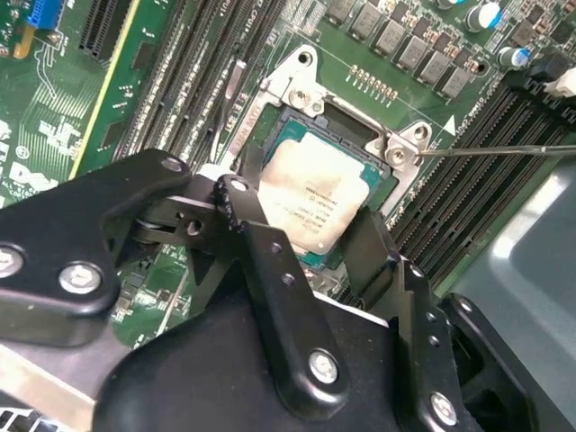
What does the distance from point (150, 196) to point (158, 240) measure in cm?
1.5

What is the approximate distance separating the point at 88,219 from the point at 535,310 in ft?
0.524

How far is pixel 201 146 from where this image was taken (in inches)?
5.74

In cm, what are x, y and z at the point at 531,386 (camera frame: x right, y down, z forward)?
(6.2, 4.4, 8.9)

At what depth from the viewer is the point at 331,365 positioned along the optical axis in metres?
0.063

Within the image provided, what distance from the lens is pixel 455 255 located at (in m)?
0.172

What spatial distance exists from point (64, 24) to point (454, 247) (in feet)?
0.614

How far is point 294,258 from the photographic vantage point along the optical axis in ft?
0.284

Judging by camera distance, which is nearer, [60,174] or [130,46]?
[130,46]

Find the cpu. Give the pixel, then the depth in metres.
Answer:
[317, 201], 0.151 metres

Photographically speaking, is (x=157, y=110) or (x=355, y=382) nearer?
(x=355, y=382)

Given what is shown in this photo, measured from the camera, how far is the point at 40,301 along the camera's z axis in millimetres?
53

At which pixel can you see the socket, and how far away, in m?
(351, 121), 0.144 m

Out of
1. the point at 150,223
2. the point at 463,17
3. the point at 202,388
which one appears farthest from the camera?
the point at 463,17

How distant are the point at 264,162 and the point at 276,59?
39 millimetres

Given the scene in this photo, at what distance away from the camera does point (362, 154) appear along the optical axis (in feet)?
0.483

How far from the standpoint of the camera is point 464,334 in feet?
0.338

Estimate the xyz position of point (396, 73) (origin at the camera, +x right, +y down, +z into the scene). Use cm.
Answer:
(4.3, -5.5, 13.9)

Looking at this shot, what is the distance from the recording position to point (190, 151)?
14.7cm
